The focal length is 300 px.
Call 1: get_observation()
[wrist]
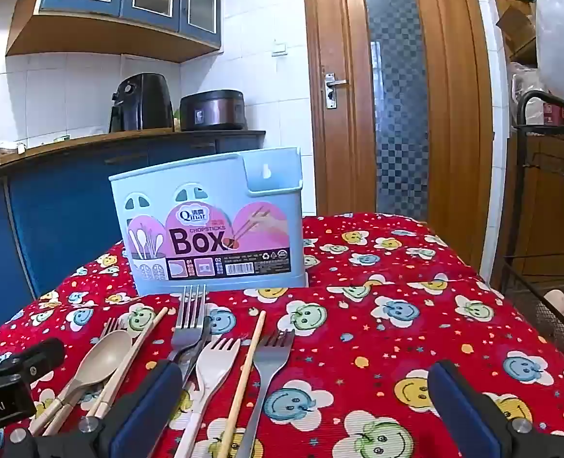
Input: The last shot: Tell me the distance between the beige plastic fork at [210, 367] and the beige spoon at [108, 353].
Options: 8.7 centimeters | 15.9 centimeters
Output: 8.7 centimeters
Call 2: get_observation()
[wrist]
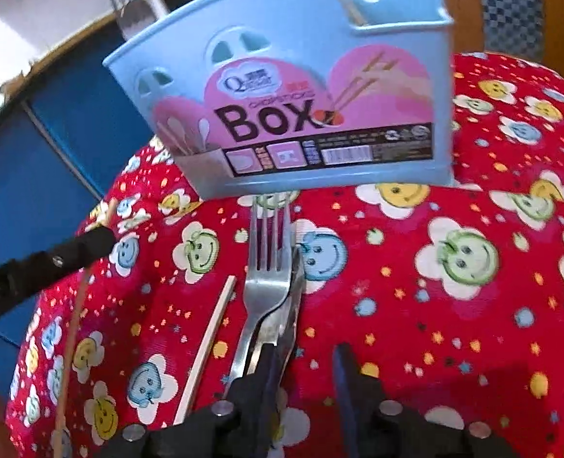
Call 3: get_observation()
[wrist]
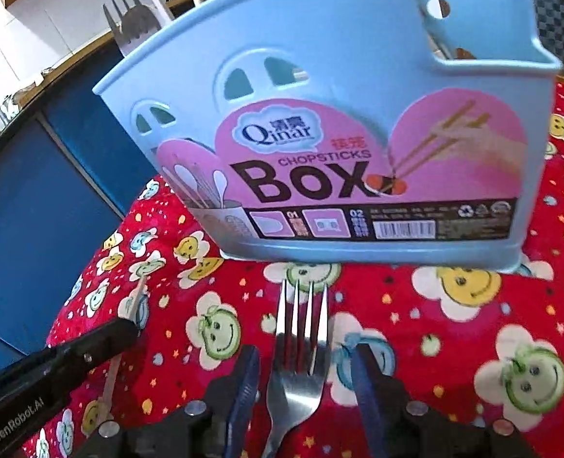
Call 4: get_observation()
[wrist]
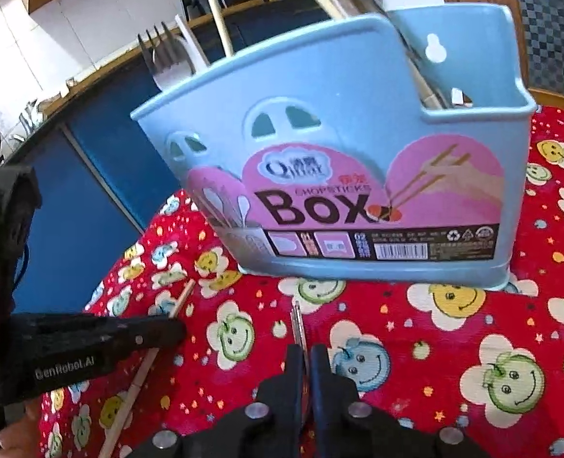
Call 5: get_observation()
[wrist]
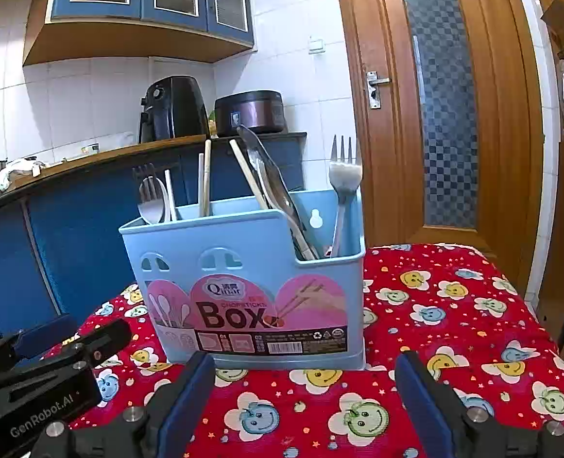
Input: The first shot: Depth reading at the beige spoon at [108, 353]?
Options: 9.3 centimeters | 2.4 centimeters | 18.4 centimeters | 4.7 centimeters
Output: 18.4 centimeters
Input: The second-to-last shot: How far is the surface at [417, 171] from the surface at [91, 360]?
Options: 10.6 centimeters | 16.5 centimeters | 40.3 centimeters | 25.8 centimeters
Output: 16.5 centimeters
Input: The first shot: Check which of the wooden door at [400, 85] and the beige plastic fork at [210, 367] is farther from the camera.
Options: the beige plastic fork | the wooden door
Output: the wooden door
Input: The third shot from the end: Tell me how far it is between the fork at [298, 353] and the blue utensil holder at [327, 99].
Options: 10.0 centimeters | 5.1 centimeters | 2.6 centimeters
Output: 10.0 centimeters
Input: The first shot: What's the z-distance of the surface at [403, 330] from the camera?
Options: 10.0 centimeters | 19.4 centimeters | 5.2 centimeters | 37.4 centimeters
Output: 19.4 centimeters
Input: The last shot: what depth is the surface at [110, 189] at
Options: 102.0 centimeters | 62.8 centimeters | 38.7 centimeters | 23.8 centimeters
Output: 62.8 centimeters
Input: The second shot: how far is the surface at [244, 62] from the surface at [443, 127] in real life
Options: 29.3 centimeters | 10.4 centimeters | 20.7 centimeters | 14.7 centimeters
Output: 10.4 centimeters
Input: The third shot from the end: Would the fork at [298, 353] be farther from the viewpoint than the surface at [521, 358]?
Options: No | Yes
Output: Yes
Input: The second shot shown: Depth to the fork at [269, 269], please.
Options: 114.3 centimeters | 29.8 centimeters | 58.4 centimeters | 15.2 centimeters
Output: 15.2 centimeters
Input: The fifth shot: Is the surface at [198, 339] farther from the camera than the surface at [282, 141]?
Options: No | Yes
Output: No
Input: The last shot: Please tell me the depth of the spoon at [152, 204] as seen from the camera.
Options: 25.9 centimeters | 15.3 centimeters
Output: 25.9 centimeters
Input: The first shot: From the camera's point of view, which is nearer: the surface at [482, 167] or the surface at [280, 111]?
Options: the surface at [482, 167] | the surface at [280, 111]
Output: the surface at [482, 167]
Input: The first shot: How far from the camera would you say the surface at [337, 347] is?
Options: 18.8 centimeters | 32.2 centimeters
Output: 18.8 centimeters
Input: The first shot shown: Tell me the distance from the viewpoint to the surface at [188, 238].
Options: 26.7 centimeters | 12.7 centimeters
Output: 26.7 centimeters
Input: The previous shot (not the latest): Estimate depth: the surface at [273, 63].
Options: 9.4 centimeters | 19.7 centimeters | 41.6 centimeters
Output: 9.4 centimeters
